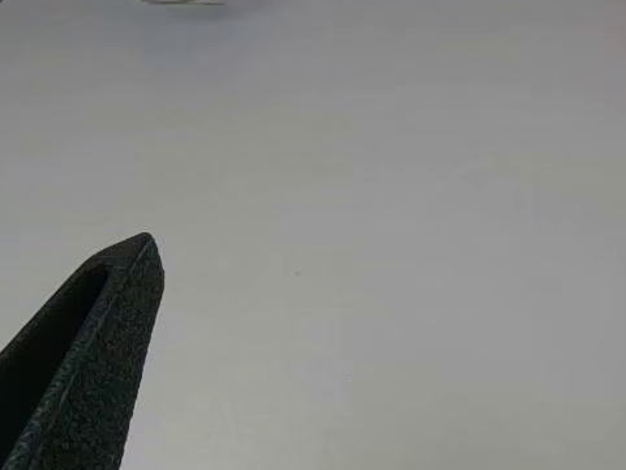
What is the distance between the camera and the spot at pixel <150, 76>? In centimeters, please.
approximately 46.5 centimeters
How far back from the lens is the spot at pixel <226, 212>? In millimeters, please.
approximately 360 millimeters
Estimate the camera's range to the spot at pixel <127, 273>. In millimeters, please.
approximately 113 millimeters
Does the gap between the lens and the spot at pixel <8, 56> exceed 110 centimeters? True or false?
false
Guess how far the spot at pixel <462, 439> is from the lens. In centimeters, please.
approximately 25.3 centimeters
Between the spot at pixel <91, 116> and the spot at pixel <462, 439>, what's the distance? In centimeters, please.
approximately 26.6 centimeters
